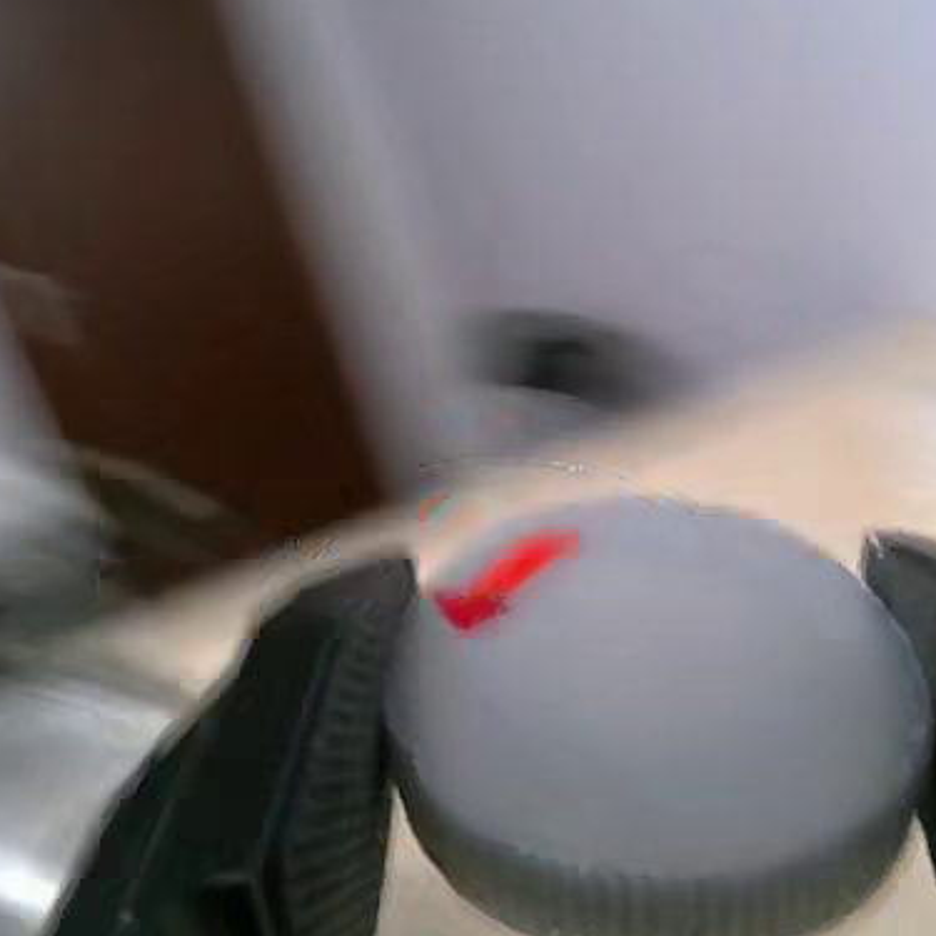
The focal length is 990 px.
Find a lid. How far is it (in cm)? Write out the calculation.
Pixel: (655, 720)
Opposite edges: (391, 681), (923, 783)
Apparent size = √((923 - 391)² + (783 - 681)²) = 542 px
Real size ≈ 4.5 cm
Depth = focal length × real size / apparent size = 990 × 4.5 / 542 = 8.2 cm
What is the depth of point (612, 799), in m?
0.076
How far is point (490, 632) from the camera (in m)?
0.091
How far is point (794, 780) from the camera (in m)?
0.076
